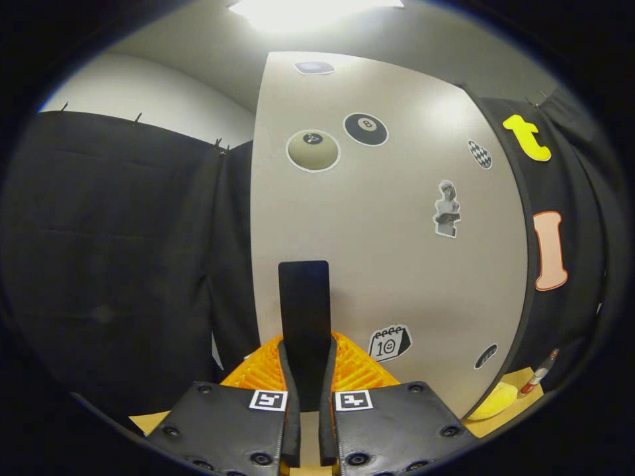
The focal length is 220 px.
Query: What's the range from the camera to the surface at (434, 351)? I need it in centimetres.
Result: roughly 16.8 cm
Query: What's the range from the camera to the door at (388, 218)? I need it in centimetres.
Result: roughly 17.3 cm
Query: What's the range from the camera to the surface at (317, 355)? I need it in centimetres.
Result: roughly 11.6 cm
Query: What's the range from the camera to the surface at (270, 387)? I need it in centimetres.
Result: roughly 7.0 cm
